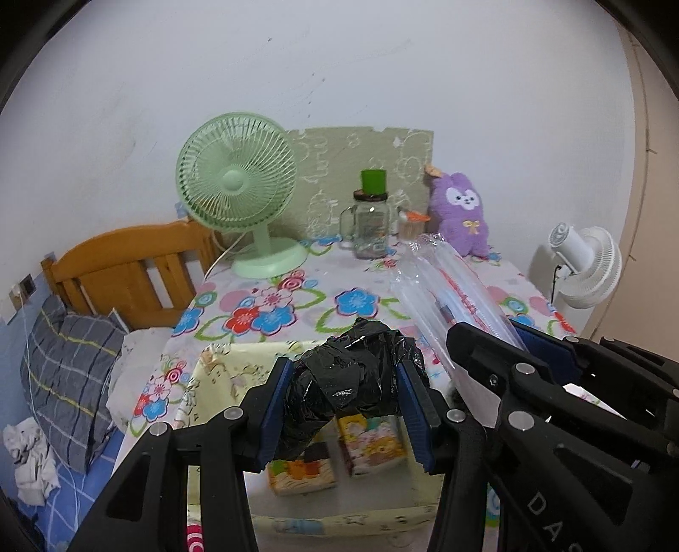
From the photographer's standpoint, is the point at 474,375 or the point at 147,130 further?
the point at 147,130

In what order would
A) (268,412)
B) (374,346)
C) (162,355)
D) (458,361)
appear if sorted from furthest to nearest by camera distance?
1. (162,355)
2. (374,346)
3. (458,361)
4. (268,412)

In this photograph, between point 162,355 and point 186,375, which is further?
point 162,355

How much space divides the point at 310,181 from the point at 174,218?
0.393 meters

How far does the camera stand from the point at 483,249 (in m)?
0.551

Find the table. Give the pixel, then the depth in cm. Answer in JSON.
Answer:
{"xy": [297, 306], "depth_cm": 43.6}

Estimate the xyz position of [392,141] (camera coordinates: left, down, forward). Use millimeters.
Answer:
(-123, -377, 546)

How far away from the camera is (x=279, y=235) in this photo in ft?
2.184

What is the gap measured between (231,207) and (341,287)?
0.243m

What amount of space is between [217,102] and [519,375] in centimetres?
71.5

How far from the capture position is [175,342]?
0.365m

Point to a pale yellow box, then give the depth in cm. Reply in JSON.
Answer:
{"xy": [221, 382], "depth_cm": 22.4}

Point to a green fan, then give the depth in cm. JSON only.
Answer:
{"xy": [238, 187], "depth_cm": 36.7}

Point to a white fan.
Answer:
(588, 266)

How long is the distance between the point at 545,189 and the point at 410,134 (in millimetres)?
505

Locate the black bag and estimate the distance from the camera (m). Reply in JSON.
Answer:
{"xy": [346, 382], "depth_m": 0.100}

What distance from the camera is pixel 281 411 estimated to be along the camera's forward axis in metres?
0.091

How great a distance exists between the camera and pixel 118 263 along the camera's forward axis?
0.609 metres

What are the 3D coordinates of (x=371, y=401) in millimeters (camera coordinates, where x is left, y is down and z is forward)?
(-13, 47, 111)

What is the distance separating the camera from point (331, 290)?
469mm

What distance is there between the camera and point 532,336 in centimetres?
9.5

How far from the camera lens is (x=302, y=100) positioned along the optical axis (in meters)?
0.475

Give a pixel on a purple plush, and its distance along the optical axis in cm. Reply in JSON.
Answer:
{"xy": [461, 212], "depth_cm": 53.7}
